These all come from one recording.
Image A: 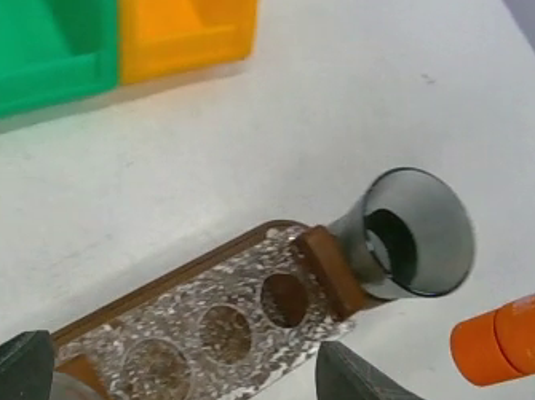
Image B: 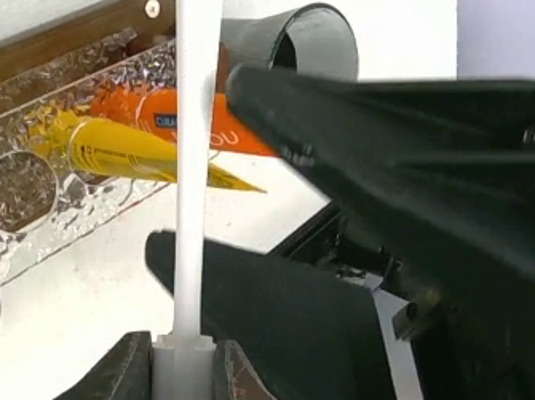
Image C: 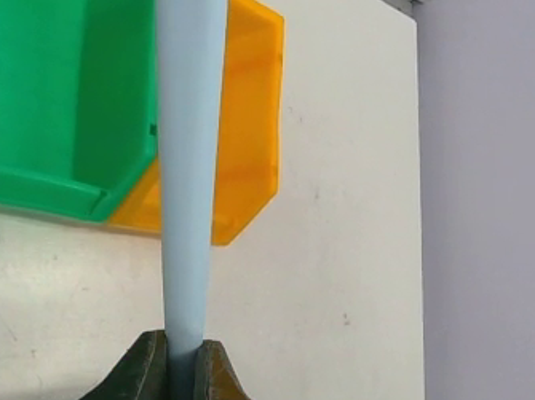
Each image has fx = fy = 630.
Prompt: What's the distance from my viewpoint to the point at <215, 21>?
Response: 11.1 cm.

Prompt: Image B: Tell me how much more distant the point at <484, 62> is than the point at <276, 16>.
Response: 47.0 cm.

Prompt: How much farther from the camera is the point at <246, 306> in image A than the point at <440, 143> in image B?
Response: 21.4 cm.

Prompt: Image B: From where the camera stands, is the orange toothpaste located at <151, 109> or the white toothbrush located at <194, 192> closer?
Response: The white toothbrush.

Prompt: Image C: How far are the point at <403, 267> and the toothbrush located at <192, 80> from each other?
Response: 71.8 cm.

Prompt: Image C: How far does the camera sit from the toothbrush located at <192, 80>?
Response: 11.4 cm.

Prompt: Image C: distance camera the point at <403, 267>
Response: 80.0 cm.

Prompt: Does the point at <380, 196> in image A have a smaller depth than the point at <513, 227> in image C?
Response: Yep.

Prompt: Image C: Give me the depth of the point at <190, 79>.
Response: 11.4 cm.

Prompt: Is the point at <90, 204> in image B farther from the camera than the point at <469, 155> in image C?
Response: Nope.

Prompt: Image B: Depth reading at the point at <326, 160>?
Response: 12.9 cm.

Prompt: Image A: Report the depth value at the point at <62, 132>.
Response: 44.8 cm.

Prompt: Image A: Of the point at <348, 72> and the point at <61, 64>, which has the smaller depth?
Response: The point at <61, 64>.

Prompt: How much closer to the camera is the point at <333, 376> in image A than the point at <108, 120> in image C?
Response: 29.0 cm.

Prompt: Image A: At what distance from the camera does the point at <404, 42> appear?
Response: 66.5 cm.

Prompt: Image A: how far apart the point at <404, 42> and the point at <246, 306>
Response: 40.1 cm.

